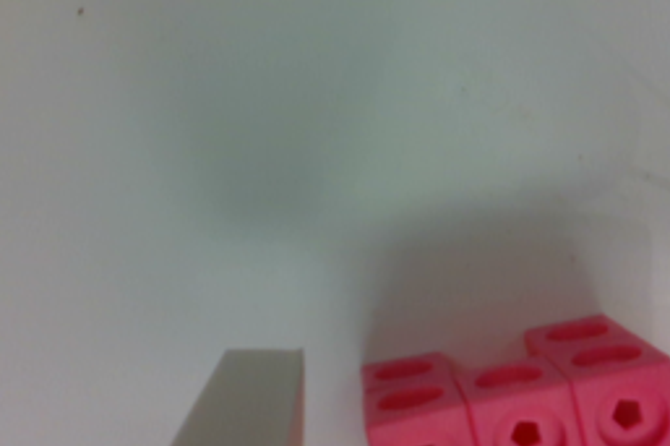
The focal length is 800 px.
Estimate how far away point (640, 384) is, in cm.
15.0
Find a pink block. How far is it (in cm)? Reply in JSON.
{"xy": [522, 410], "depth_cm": 15.0}
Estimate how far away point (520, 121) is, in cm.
18.6
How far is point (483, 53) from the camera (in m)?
0.186
